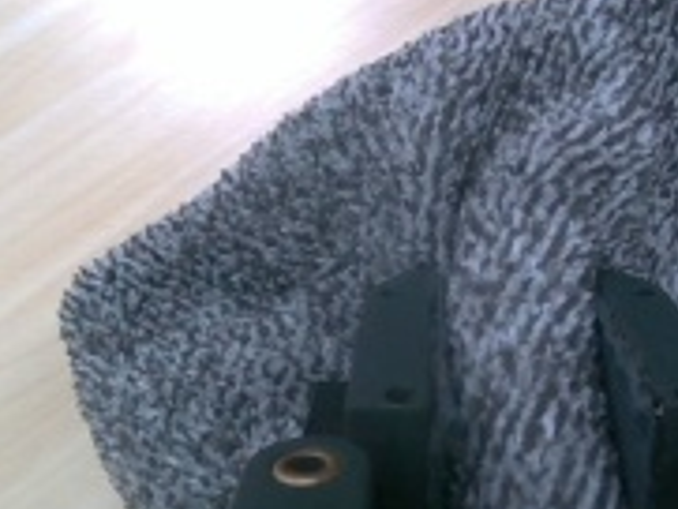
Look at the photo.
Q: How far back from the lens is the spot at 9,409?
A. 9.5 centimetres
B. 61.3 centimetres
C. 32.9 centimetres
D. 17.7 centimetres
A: D. 17.7 centimetres
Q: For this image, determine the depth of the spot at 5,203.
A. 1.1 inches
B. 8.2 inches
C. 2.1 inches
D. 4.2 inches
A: B. 8.2 inches
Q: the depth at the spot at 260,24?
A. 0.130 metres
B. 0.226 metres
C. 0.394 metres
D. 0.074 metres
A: B. 0.226 metres
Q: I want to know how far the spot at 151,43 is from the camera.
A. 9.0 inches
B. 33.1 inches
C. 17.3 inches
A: A. 9.0 inches
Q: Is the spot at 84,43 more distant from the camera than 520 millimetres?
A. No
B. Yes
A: A. No
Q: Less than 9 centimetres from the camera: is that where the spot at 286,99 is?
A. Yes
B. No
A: B. No
